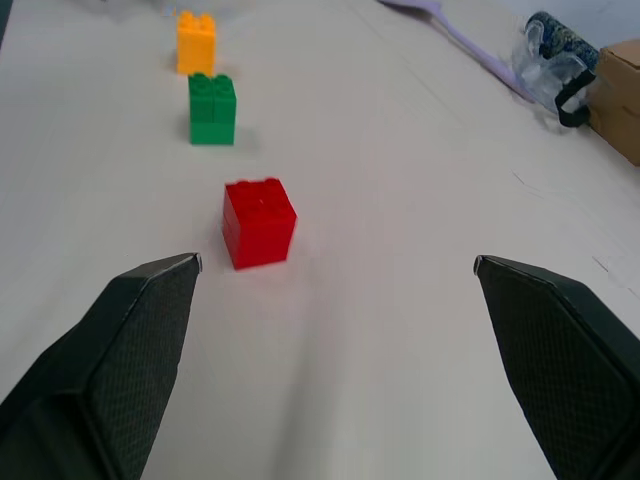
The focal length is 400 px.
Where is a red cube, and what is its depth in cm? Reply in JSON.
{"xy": [258, 225], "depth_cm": 19.8}
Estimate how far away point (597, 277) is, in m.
0.277
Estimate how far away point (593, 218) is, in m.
0.327
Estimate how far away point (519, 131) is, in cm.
41.2
